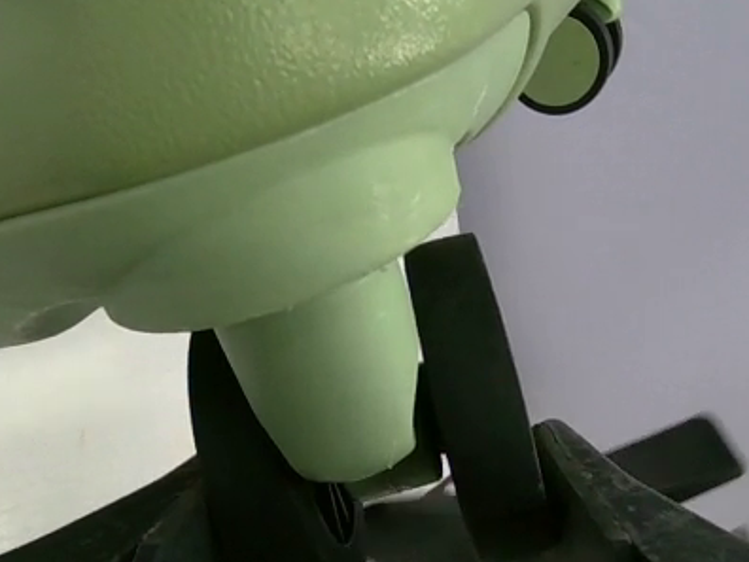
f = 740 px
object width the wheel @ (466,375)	13 mm.
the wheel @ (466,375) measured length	51 mm.
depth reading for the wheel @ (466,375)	108 mm.
